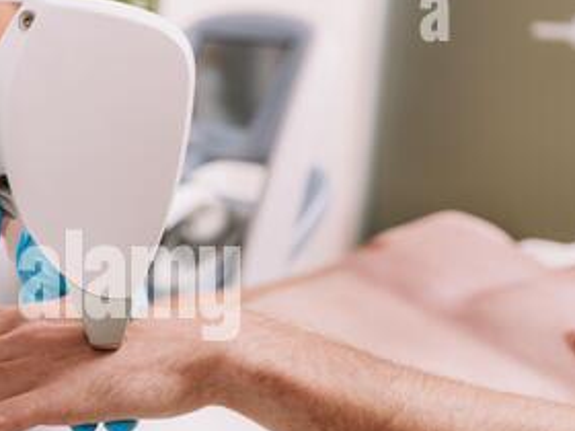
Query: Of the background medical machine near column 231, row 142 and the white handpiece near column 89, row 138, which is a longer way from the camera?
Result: The background medical machine.
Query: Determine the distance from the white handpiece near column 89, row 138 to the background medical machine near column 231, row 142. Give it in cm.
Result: Roughly 112.6 cm.
